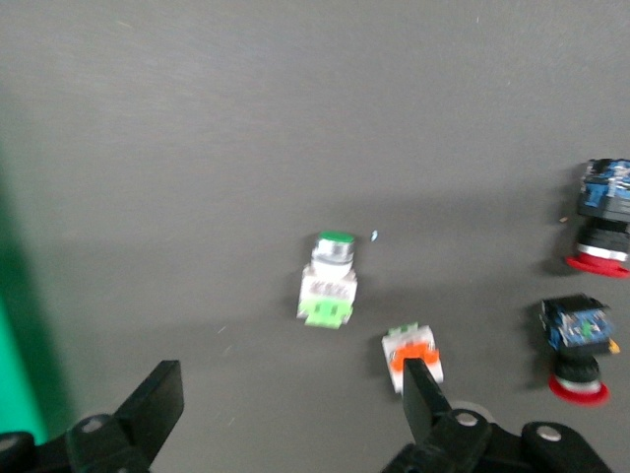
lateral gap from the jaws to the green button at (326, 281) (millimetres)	16 to the right
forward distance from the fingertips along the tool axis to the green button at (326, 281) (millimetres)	110
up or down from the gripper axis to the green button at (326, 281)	up
